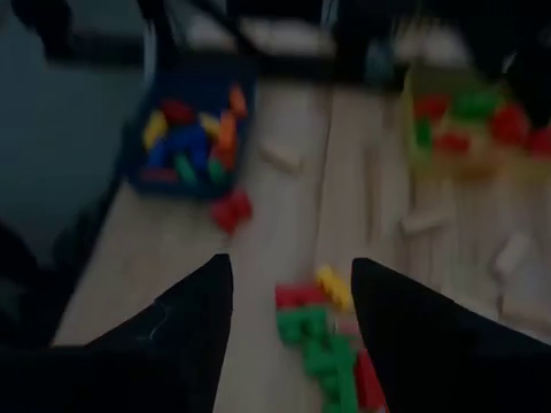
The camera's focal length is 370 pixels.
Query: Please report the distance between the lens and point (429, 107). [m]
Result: 0.665 m
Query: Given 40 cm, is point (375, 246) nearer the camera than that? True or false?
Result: False
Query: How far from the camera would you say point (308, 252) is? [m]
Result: 0.557 m
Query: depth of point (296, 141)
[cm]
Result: 67.0 cm
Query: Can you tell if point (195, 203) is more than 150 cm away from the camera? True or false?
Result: False
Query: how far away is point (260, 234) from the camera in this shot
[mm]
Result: 574 mm
